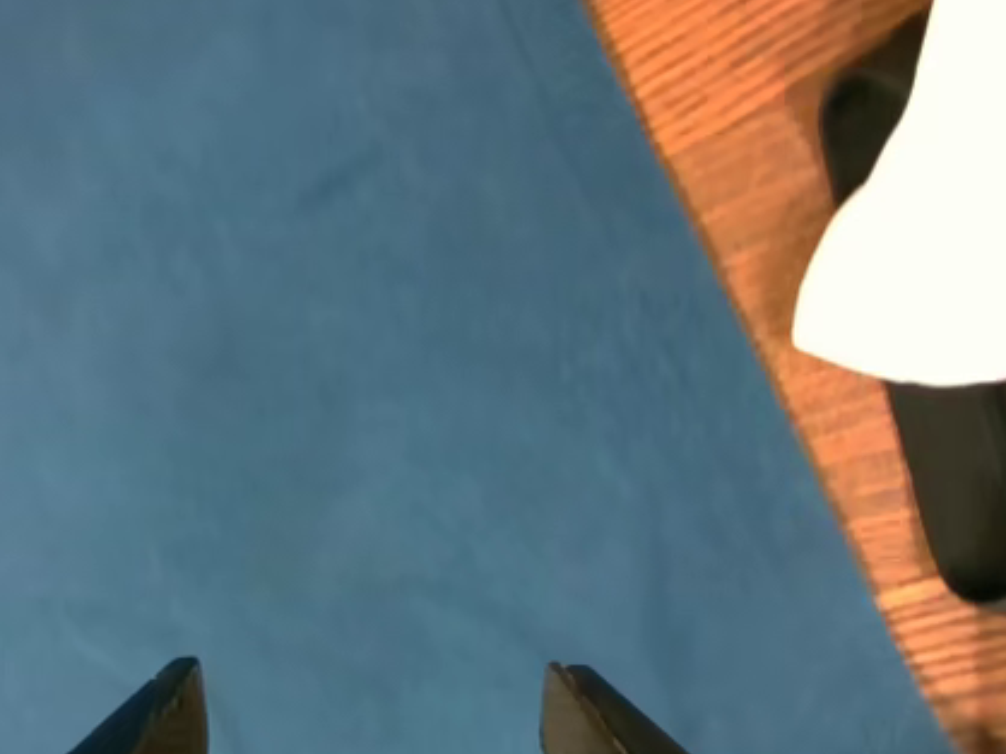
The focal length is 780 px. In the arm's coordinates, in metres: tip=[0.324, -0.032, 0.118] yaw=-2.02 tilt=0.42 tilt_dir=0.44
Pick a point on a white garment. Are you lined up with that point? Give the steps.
White garment: at (978, 198)
Spot straight below the gripper: (548, 466)
Gap right in the picture ≈ 0.086 m
Gap up in the picture ≈ 0.068 m
Picture right, in the arm's axes = (cos(yaw), sin(yaw)) = (cos(-2.02), sin(-2.02)) = (-0.434, -0.901)
Picture up, in the arm's axes = (-sin(yaw), cos(yaw)) = (0.901, -0.434)
Move = gap right · picture right + gap up · picture up = 0.086 · (-0.434, -0.901) + 0.068 · (0.901, -0.434) = (0.024, -0.107) m
Goal = tip + move = (0.324, -0.032) + (0.024, -0.107) = (0.348, -0.139) m
Distance to move = √(0.024² + (-0.107)²) = 0.110 m
Lined up (within 0.02 m)? 0.110 ≥ 0.02, so no
